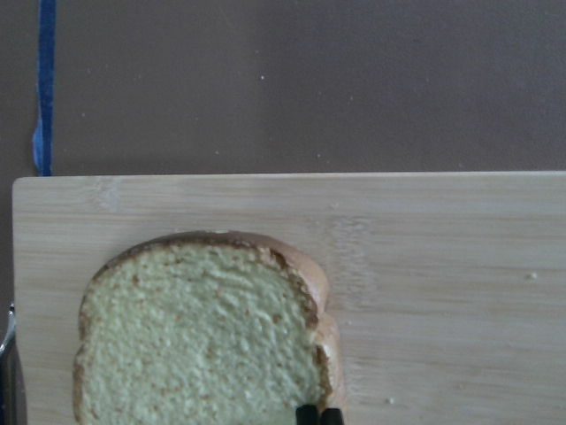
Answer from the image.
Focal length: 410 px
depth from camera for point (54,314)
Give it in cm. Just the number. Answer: 19.5
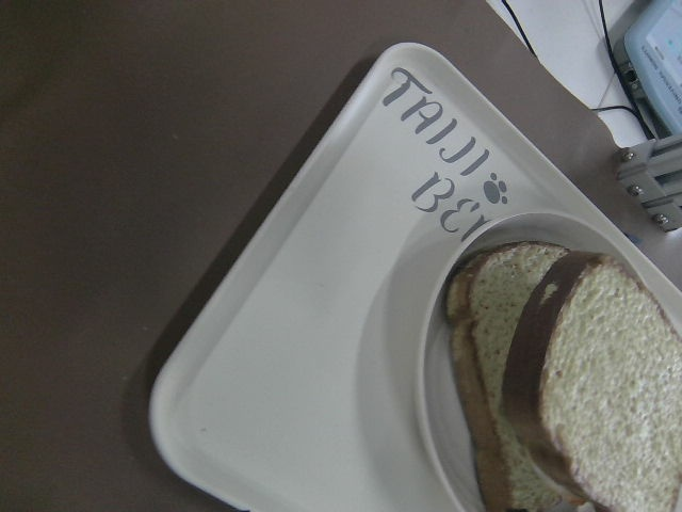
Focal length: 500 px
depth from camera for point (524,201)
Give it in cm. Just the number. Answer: 33.6
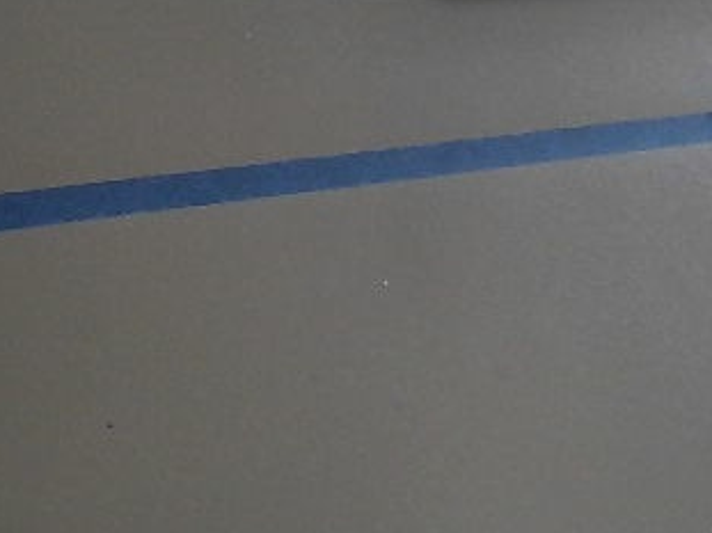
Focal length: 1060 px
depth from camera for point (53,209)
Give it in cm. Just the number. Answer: 28.0
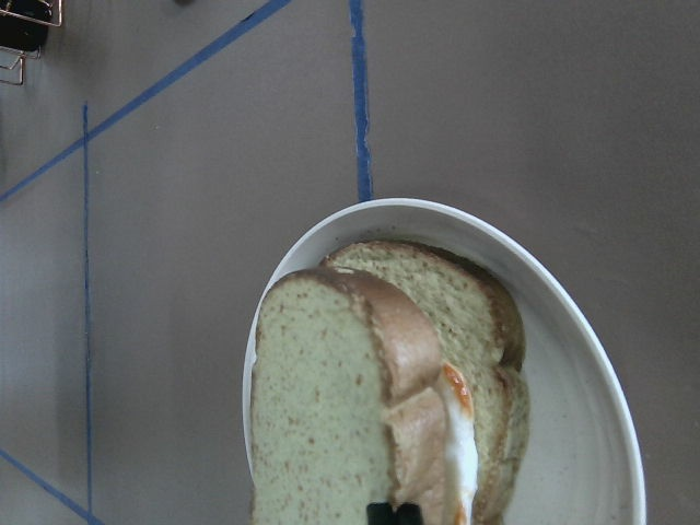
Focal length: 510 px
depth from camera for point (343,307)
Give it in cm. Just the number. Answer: 16.2
